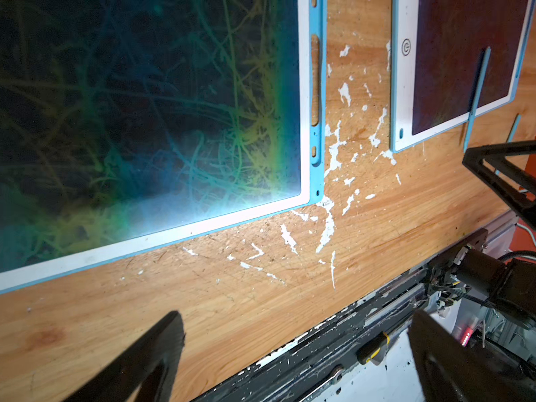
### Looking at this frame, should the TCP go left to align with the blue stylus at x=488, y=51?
no

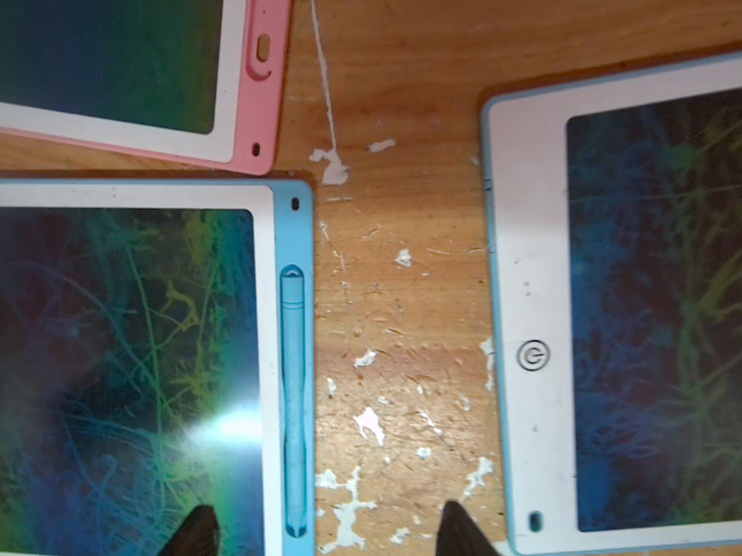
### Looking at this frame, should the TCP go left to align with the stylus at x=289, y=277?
yes

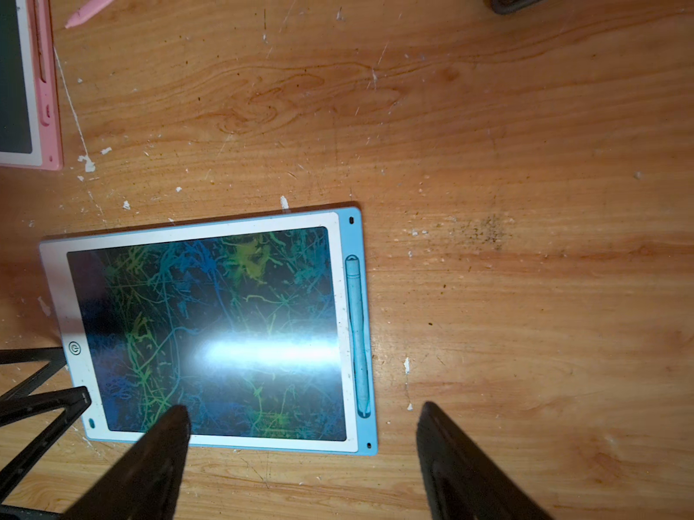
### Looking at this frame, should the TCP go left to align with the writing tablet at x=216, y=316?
yes

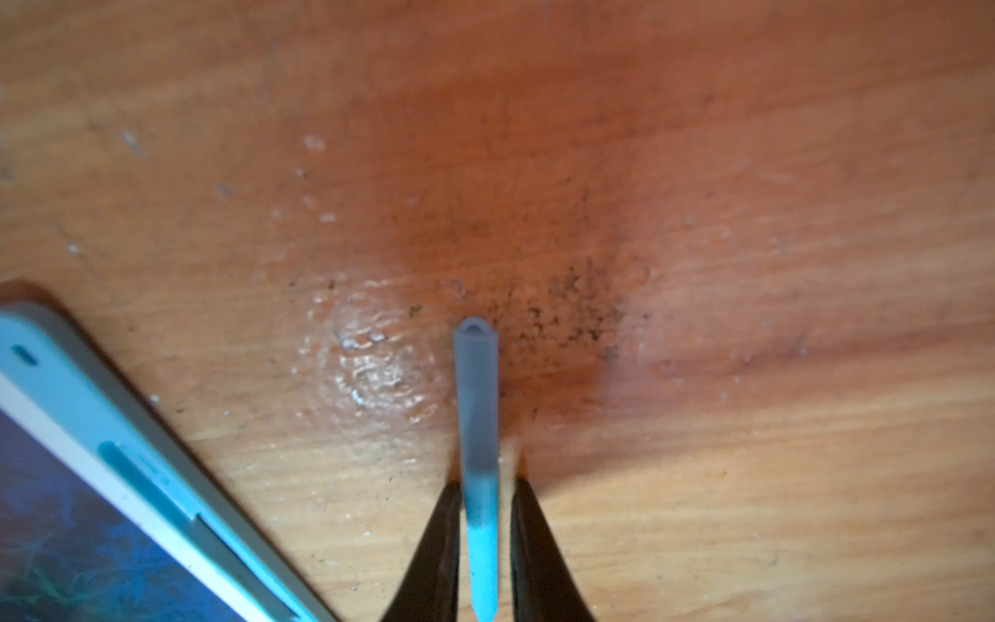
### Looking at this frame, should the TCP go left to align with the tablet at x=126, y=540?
yes

